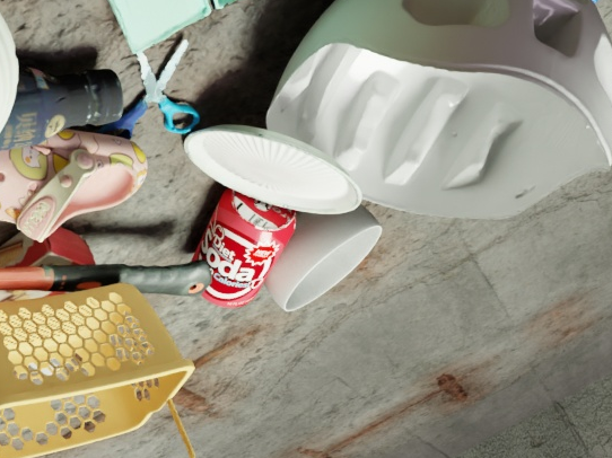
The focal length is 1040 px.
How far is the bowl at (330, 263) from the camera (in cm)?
107.5
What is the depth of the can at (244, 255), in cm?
100.5
